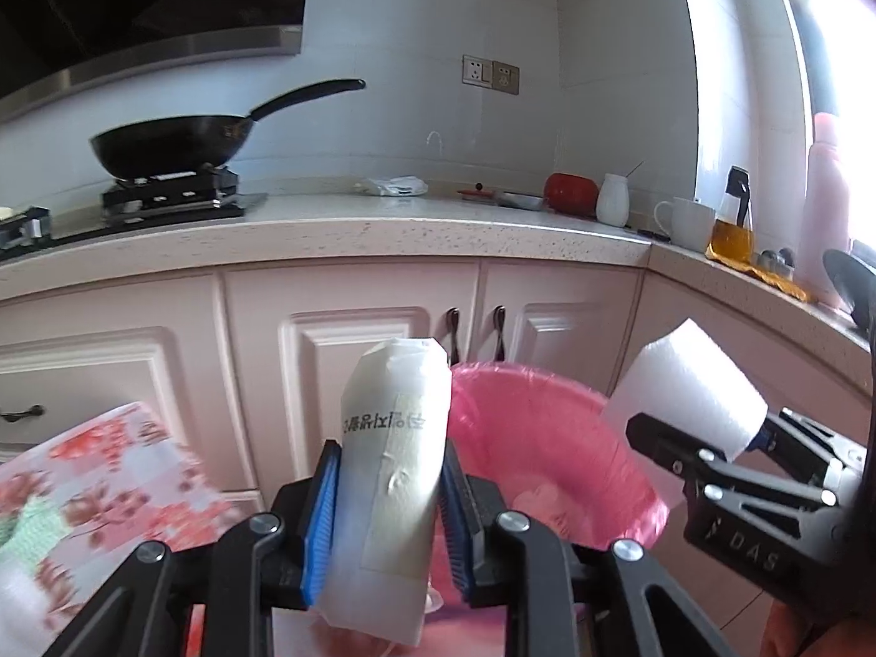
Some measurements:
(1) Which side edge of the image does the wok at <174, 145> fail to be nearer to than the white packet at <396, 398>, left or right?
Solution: Right
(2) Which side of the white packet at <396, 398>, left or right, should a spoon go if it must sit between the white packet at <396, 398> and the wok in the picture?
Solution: Left
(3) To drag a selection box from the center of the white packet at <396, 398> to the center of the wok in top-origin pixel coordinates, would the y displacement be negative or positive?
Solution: Negative
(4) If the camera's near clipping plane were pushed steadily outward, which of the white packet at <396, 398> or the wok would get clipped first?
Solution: The white packet
